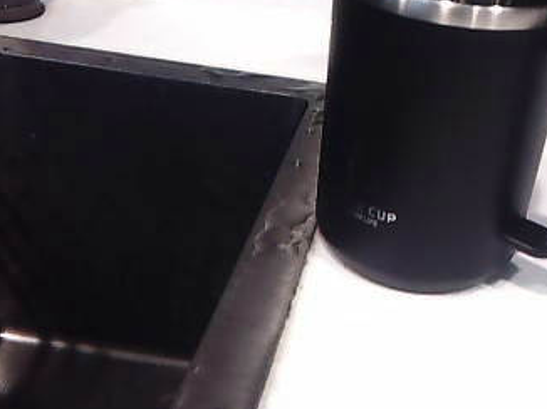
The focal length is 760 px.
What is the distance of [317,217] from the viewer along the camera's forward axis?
304 millimetres

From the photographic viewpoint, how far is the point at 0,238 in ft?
1.665

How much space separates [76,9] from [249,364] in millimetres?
353

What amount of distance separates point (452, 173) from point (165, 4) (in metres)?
0.345

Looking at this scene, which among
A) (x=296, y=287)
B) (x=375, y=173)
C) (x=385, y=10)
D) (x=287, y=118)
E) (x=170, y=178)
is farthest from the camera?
(x=170, y=178)

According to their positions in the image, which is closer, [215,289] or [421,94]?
[421,94]

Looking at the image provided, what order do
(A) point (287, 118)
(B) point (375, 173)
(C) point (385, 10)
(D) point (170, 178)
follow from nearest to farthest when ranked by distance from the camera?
1. (C) point (385, 10)
2. (B) point (375, 173)
3. (A) point (287, 118)
4. (D) point (170, 178)

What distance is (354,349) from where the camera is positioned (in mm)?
255

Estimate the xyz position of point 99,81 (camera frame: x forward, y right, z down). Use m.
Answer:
(0.439, -0.096, -0.068)

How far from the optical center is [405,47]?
23.3cm

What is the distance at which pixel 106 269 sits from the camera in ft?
1.643

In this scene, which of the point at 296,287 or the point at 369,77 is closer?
the point at 369,77

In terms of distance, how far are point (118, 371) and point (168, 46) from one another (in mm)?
215

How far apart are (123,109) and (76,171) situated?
5.4cm

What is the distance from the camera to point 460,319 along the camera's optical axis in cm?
27.0

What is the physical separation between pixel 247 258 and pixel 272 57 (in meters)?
0.215

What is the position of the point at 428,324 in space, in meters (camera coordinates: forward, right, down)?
(0.267, 0.055, 0.043)

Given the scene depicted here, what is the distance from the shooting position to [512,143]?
0.817ft

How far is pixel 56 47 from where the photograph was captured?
45.5 centimetres

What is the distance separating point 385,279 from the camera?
280 mm

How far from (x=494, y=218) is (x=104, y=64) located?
258 millimetres

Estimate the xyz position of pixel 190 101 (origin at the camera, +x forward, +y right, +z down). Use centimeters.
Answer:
(43.1, -4.6, -5.7)

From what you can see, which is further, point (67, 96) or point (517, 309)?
point (67, 96)
